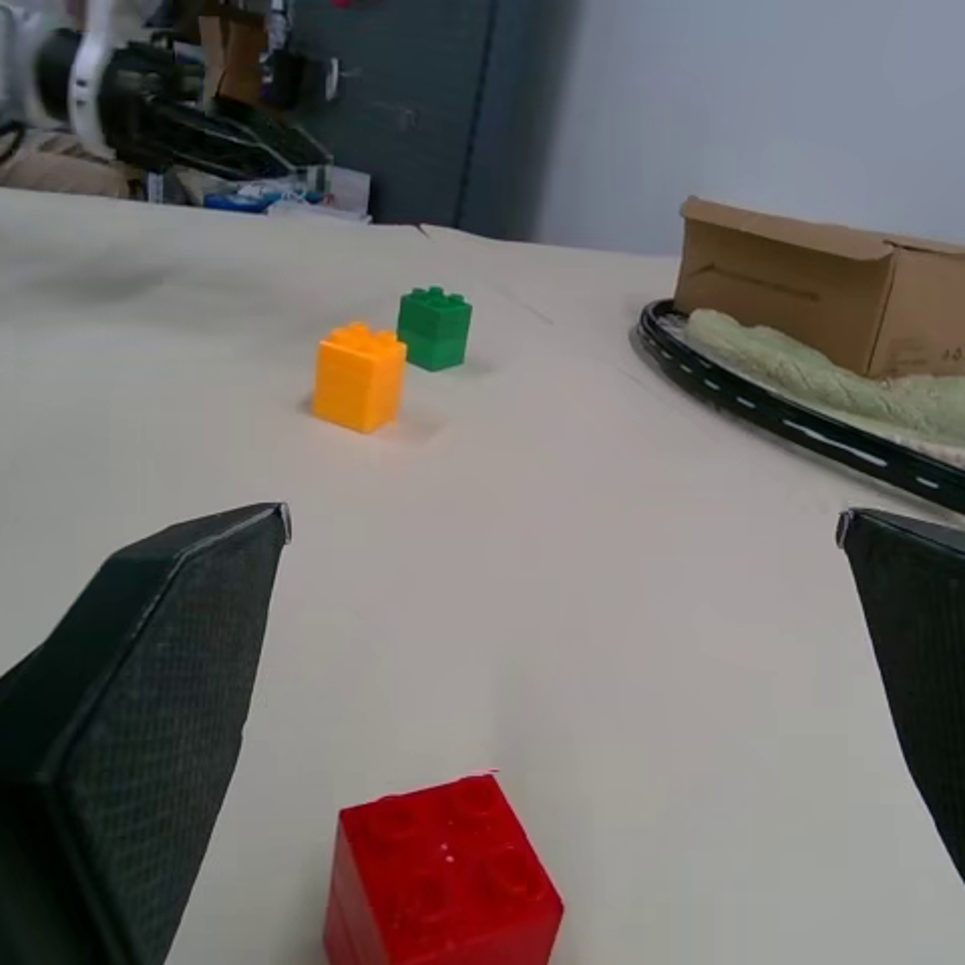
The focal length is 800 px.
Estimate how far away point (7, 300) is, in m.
0.41
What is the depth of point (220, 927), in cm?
14.8
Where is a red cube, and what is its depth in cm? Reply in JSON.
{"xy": [445, 881], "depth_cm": 12.6}
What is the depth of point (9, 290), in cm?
42.9
